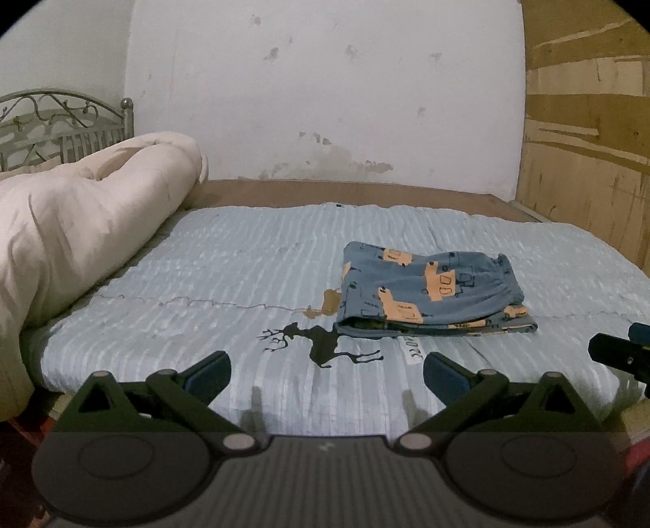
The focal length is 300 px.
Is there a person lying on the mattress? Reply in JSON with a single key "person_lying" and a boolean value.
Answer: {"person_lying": false}
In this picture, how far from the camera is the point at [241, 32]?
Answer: 4 feet.
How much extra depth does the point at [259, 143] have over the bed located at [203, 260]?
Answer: 3 feet.
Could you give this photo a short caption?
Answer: Folded patterned clothing on a bed
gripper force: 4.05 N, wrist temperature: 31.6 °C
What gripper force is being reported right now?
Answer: 4.05 N
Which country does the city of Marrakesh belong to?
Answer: Marrakesh is in Morocco.
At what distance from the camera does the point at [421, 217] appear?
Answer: 2 feet.
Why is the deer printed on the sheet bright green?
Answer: It isn't green; the deer is dark, nearly black.
